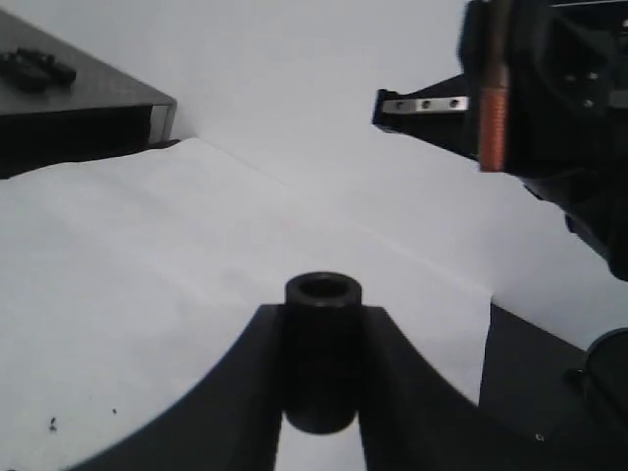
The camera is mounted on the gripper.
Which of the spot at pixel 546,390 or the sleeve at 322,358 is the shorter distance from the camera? the sleeve at 322,358
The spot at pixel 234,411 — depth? about 7.5 centimeters
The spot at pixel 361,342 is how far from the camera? about 10.3 centimeters
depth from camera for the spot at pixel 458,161 about 67.9 centimeters
